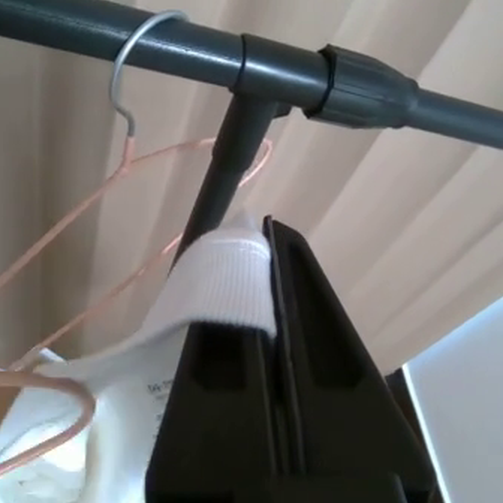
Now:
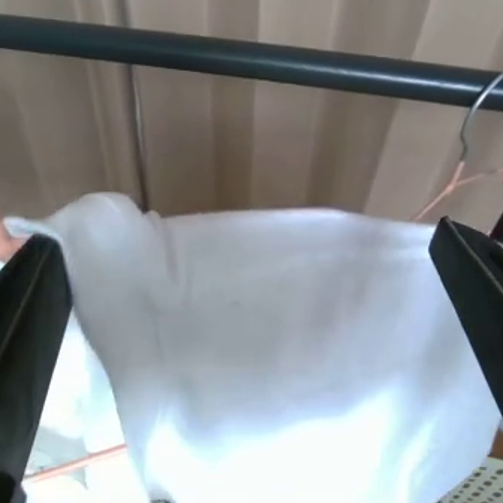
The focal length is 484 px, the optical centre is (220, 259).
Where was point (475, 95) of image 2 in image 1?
[120, 44]
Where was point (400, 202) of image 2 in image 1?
[146, 162]
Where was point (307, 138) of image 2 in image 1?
[24, 83]
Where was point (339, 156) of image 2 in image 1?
[68, 107]
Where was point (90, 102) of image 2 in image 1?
out of view
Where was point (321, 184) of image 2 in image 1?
[52, 140]
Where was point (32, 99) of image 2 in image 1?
out of view
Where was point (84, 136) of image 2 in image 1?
out of view
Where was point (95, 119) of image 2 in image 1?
out of view
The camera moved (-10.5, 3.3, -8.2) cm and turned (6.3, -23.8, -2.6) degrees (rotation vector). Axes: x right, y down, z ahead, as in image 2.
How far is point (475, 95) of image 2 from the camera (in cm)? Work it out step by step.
Same point in image 1: (120, 44)
Lens distortion: small
Without the rotation = (120, 44) rotated by (-6.3, 23.8, 2.6) degrees = (332, 105)
Parallax in x = 332 − 475 = -143 px
Pixels from centre = 332 − 220 = 112 px
Depth = (focal length × move right − pixels from centre × move ahead) ÷ parallax = (484 × (-10.5) − 112 × (-8.2)) ÷ (-143) = (-5082 − (-918.4)) ÷ (-143) = -4163.6 ÷ (-143) = 29.1 cm
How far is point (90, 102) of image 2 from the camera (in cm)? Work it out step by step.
Same point in image 1: out of view, so can't triangulate
Depth by eye ≈ 73.7 cm
